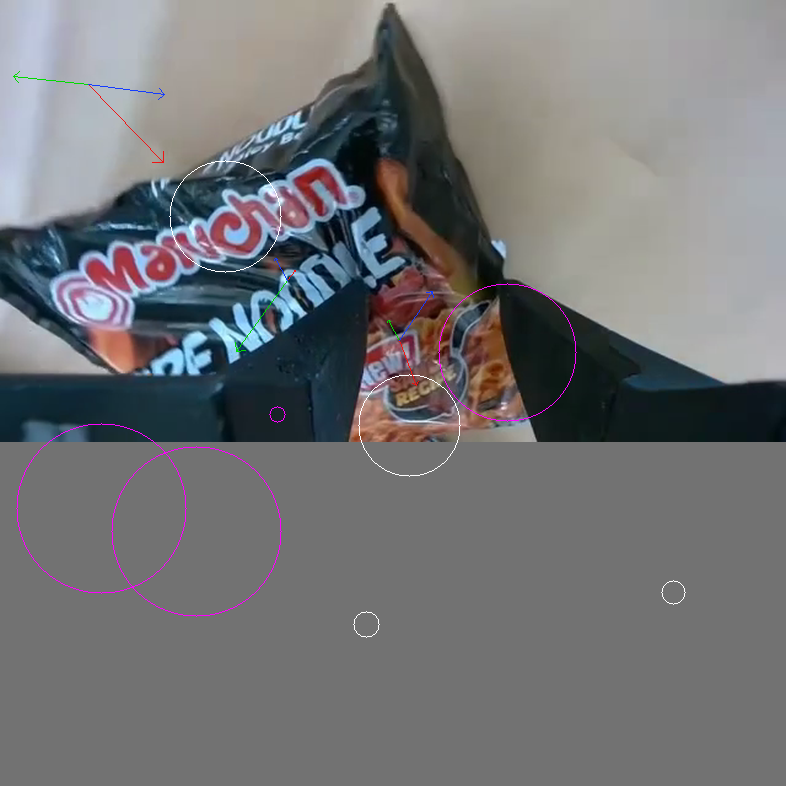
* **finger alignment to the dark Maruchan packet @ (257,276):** left 4.5 cm, then up 0.9 cm
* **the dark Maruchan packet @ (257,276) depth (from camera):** 10.1 cm
